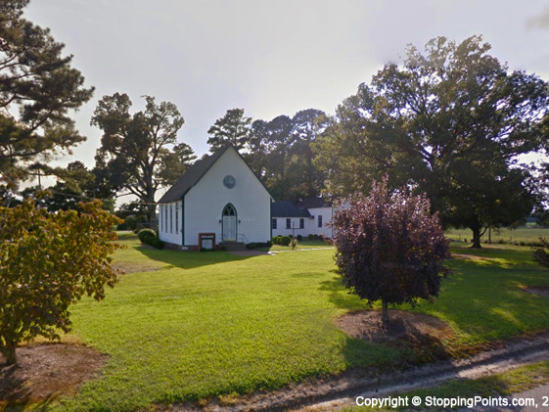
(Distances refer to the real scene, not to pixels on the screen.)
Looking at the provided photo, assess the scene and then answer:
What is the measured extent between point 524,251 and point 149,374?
108ft

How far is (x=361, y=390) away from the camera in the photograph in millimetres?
4813

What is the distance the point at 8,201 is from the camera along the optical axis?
5.44 meters

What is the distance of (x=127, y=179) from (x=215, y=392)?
49.5 metres

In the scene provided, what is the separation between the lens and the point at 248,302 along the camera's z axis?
875cm

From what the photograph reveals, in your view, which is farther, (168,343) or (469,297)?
(469,297)

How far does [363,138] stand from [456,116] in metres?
4.99

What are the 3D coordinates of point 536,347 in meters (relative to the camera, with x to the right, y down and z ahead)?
(5.08, 2.75, 6.39)

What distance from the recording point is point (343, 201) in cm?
856

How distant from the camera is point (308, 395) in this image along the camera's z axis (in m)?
4.52

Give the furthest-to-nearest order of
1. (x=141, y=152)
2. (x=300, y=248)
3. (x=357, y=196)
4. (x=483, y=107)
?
1. (x=141, y=152)
2. (x=300, y=248)
3. (x=483, y=107)
4. (x=357, y=196)

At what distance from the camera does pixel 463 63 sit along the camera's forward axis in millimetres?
19397

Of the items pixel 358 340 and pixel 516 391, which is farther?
pixel 358 340

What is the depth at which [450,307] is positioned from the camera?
860 cm

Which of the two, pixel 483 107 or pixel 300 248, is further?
pixel 300 248

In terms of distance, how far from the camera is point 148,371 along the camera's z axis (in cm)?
484

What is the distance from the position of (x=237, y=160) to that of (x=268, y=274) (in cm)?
1428

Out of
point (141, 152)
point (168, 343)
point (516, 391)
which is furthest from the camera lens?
point (141, 152)

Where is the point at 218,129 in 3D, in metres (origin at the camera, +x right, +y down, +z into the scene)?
(-9.77, -13.42, 59.17)

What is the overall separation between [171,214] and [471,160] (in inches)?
836

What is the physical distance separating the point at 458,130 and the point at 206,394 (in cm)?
1955

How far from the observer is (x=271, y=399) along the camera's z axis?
172 inches

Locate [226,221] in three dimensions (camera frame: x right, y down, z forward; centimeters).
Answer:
(-366, 120, 2580)
